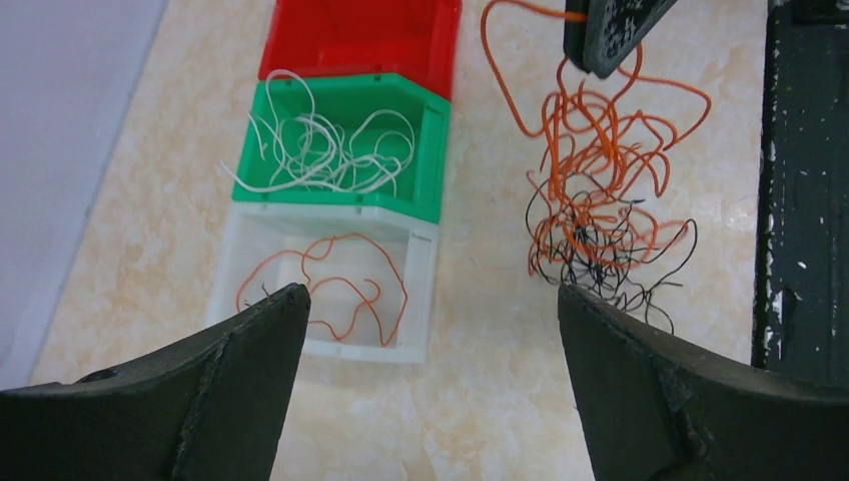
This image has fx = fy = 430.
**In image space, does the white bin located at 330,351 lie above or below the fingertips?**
below

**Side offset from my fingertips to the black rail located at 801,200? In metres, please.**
0.302 metres to the right

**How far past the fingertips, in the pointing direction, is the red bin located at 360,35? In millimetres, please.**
388 millimetres

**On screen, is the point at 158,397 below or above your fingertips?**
below

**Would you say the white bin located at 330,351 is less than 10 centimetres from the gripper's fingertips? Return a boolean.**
false

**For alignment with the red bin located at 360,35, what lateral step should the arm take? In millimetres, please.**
77 millimetres to the left

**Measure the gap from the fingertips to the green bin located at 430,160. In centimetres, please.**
25.8 centimetres

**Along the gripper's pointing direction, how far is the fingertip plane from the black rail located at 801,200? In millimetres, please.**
169 millimetres

